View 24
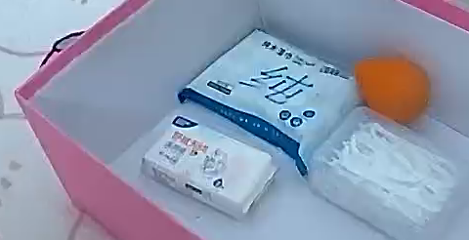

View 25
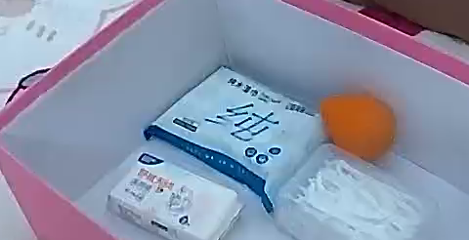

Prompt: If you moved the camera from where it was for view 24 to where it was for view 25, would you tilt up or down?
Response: up

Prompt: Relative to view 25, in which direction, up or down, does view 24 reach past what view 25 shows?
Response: down

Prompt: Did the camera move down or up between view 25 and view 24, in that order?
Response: down

